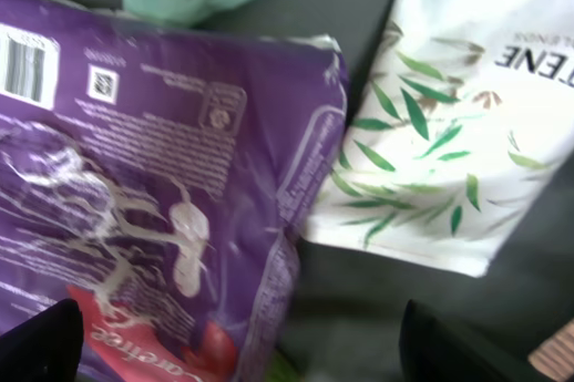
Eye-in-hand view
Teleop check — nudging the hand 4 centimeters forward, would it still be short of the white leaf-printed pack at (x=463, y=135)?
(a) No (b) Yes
(a)
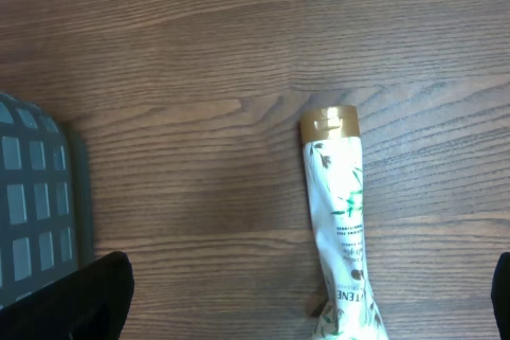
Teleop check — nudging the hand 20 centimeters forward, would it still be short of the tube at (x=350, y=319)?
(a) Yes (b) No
(b)
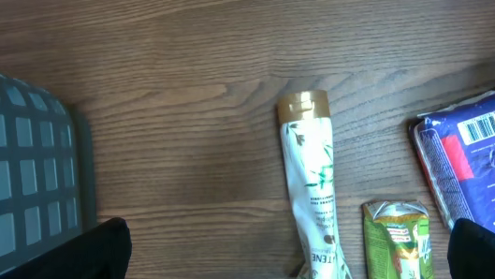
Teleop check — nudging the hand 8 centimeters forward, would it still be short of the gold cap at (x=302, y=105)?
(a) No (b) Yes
(b)
